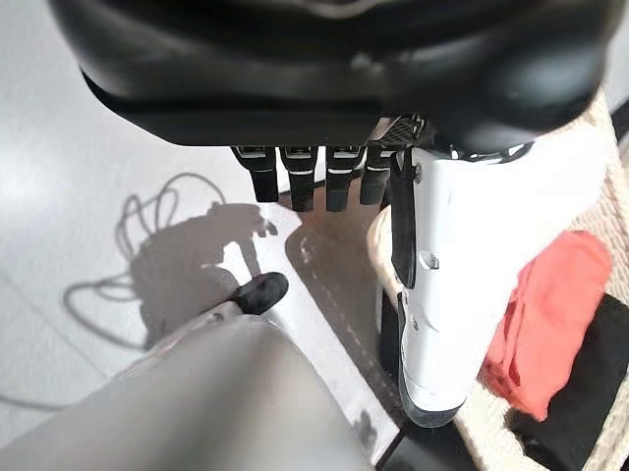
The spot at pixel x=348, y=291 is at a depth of 0.64 m.
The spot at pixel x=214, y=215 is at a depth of 0.57 m.
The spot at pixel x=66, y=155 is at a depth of 0.50 m.
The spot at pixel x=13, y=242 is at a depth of 0.47 m.
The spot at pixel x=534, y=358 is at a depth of 0.40 m.
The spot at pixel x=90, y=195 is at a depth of 0.50 m.
